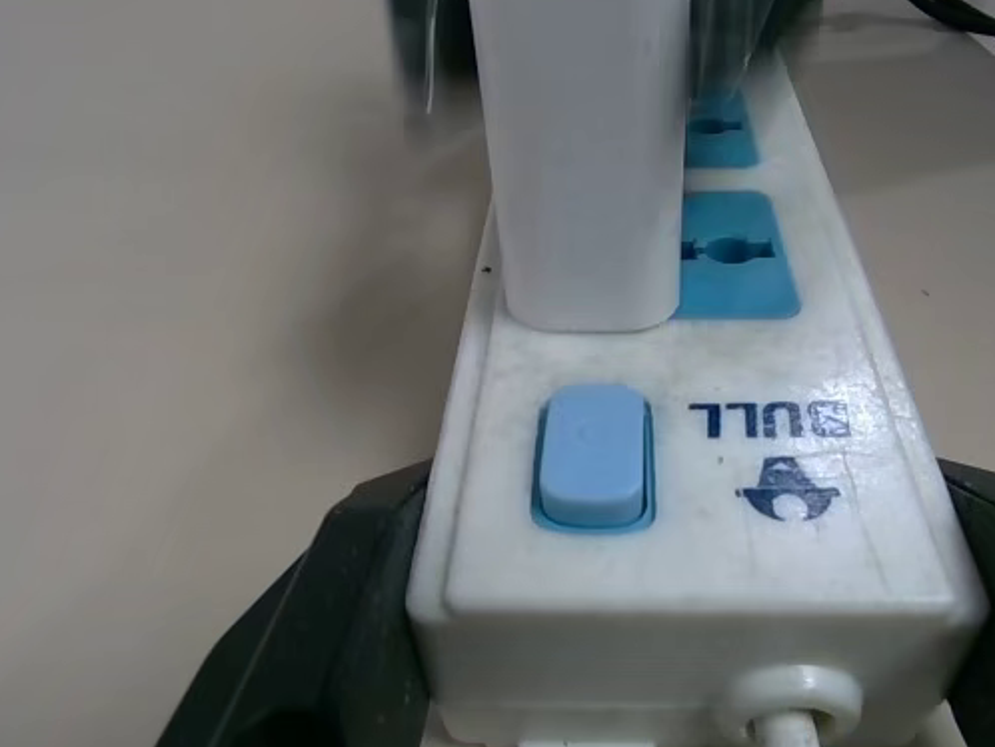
The real-world width of the blue end switch at column 596, row 456 is close to 13 millimetres.
The power strip at column 838, row 500 appears at a camera distance of 83 millimetres.
The camera is separated from the white charger at column 586, row 128 by 83 millimetres.
The distance from the camera to the blue end switch at column 596, row 456 is 84 millimetres.
